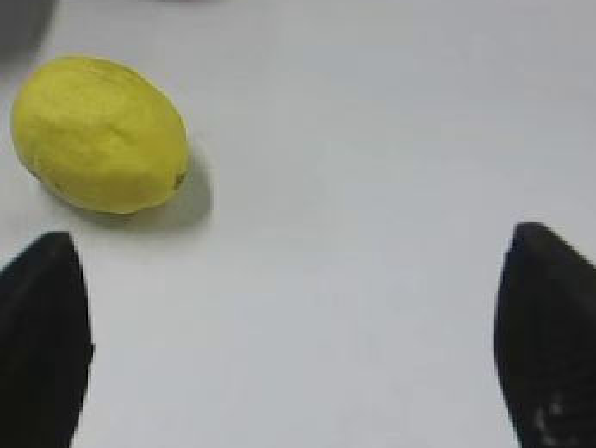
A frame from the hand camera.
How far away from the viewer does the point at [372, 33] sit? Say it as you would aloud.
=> Forty-four centimetres
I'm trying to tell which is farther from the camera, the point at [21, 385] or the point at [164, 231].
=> The point at [164, 231]
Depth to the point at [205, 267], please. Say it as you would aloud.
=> Thirty-seven centimetres
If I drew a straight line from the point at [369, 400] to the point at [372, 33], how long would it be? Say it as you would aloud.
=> Twenty centimetres
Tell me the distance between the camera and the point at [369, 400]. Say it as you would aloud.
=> Thirty-three centimetres
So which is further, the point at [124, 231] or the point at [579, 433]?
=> The point at [124, 231]
